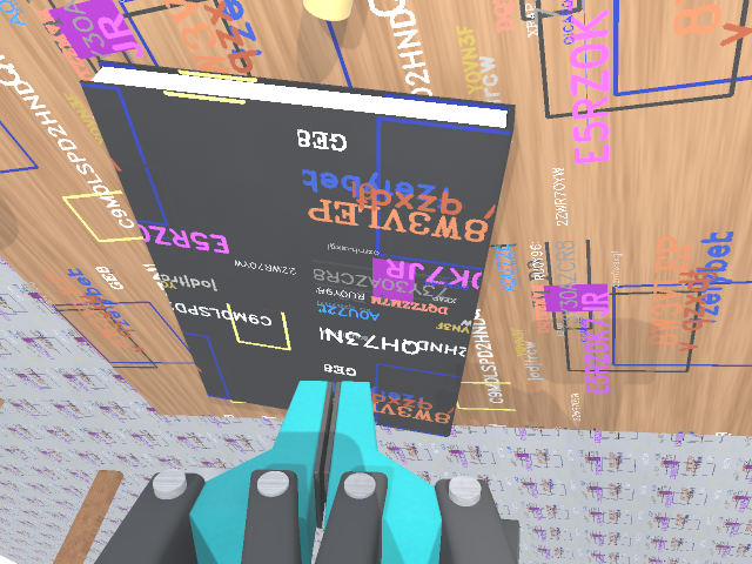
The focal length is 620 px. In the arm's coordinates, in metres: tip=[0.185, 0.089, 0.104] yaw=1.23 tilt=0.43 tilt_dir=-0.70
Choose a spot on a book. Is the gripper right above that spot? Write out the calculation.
Book: pixel (311, 228)
Going straight down, the gripper lands at: (424, 57)
Offset right in the picture ≈ -0.040 m
Offset up in the picture ≈ -0.070 m
Picture right, in the arm's axes = (cos(yaw), sin(yaw)) = (cos(1.23), sin(1.23)) = (0.334, 0.942)
Picture up, in the arm's axes = (-sin(yaw), cos(yaw)) = (-0.942, 0.334)
Move = offset right × picture right + offset up × picture up = -0.040 × (0.334, 0.942) + (-0.070) × (-0.942, 0.334) = (0.053, -0.061) m
New position = tip + move = (0.185, 0.089) + (0.053, -0.061) = (0.238, 0.028) m
Distance to move = √(0.053² + (-0.061)²) = 0.081 m
Lined up (within 0.02 m)? 0.081 ≥ 0.02, so no
